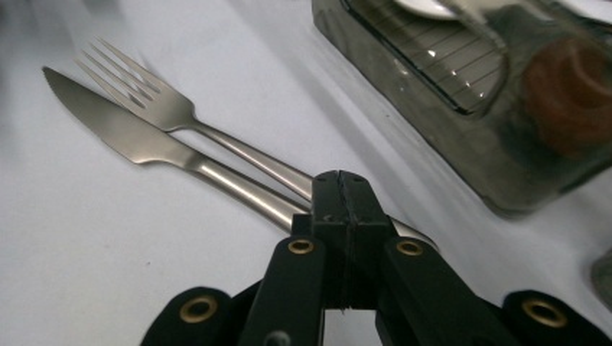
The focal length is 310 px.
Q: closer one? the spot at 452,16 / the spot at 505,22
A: the spot at 505,22
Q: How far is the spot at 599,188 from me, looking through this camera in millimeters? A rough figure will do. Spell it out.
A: one hundred twenty-three millimetres
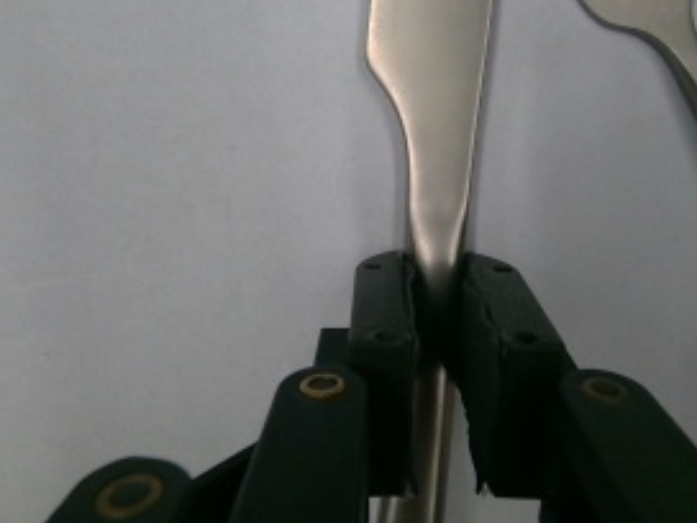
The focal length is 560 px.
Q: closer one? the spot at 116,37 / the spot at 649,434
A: the spot at 649,434
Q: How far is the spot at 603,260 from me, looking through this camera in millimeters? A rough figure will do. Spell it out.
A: one hundred two millimetres
